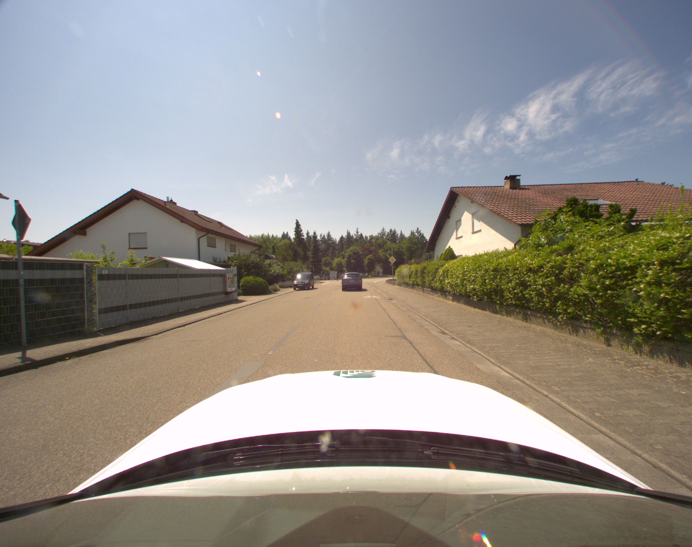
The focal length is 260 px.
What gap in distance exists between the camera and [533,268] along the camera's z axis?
626 centimetres

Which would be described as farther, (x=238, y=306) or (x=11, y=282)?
(x=238, y=306)

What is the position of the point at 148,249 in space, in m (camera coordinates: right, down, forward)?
(-16.02, -1.79, 20.55)

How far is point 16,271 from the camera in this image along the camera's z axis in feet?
19.6

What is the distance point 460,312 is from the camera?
9.12 metres

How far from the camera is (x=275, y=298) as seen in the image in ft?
57.5

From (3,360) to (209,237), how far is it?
19.7 metres

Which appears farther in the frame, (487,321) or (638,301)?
(487,321)

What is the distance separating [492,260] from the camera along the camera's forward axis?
8317 mm

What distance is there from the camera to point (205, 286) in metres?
13.3

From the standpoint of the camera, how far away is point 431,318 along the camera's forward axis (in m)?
8.38

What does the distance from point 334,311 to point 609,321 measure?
7.91 metres

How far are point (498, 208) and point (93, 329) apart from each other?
17739 millimetres

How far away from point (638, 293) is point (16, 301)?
39.8 ft

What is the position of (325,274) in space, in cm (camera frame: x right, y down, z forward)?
(-689, 74, 6946)

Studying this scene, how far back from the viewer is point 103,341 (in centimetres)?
610

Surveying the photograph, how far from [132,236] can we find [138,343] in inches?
765

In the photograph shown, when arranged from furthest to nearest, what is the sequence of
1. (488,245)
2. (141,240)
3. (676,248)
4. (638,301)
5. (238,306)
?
(141,240) > (488,245) > (238,306) > (638,301) > (676,248)

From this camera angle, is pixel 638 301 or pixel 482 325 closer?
pixel 638 301

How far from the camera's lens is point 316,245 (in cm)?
7273

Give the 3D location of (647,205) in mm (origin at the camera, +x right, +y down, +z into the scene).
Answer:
(16091, -3546, 14024)

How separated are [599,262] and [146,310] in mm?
12884

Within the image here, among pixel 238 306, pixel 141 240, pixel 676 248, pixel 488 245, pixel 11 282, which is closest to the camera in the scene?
pixel 676 248
